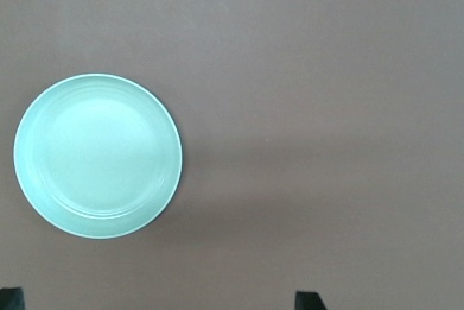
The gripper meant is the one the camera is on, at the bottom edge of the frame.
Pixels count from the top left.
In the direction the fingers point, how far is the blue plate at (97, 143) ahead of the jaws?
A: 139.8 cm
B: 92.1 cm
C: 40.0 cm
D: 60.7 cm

C

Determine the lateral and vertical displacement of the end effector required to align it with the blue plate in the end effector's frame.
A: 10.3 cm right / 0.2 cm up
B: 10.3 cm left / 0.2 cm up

B

